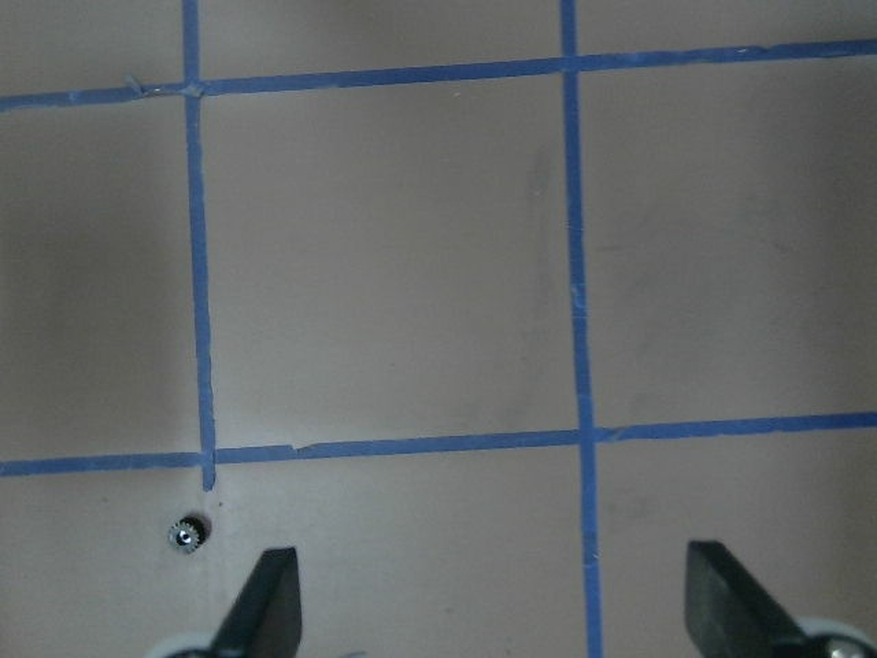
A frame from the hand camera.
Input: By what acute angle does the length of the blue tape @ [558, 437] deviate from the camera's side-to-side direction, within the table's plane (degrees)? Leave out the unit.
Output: 3
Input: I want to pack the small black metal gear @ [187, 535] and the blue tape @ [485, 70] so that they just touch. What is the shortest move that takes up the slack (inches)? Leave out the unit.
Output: 10.8
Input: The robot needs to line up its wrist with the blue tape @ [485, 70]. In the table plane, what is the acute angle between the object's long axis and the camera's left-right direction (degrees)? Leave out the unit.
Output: 3
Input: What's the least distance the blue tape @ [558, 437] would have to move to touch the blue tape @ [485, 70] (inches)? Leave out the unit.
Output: 8.9
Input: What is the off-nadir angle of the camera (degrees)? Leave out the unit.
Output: 2
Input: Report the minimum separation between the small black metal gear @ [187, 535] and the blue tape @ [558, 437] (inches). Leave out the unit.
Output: 1.6
